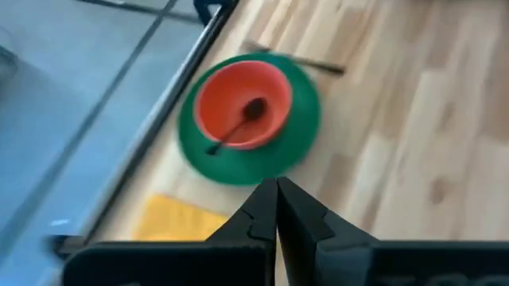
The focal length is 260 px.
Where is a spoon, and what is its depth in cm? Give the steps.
Position in the image: (253, 110)
Edges: (210, 154), (264, 99)
Size in the image = sqrt((264 - 210)^2 + (154 - 99)^2) = 77 px
Actual size ≈ 13.1 cm
Distance = focal length * actual size / size in the image = 260 * 13.1 / 77 = 44.2 cm
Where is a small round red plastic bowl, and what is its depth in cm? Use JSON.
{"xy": [250, 79], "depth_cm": 43.0}
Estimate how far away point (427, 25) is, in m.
0.441
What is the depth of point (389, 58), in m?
0.436
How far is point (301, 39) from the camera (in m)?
0.496
